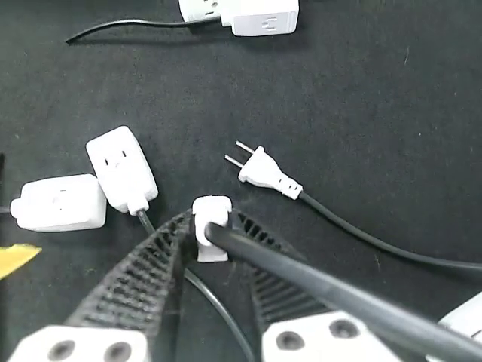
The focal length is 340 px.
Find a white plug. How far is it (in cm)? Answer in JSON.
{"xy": [69, 203], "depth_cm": 20.4}
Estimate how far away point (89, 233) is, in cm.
21.7
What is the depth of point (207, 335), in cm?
19.0
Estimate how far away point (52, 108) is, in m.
0.26
